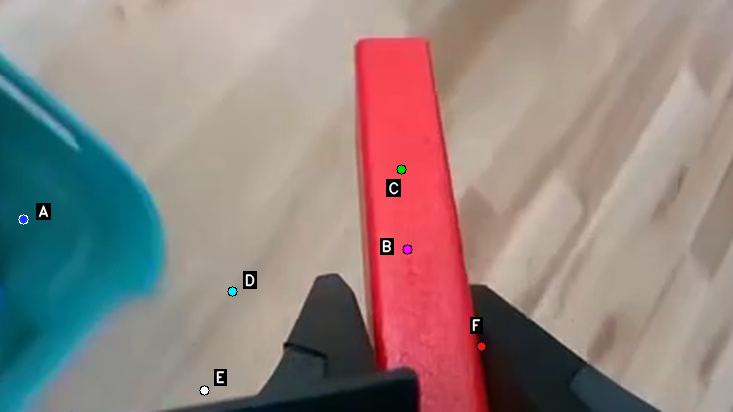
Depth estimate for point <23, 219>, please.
259 mm
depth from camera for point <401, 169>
110 mm
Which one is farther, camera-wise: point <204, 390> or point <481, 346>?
point <204, 390>
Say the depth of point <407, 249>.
101 mm
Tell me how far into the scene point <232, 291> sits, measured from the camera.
300 mm
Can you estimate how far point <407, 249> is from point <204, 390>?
225 mm
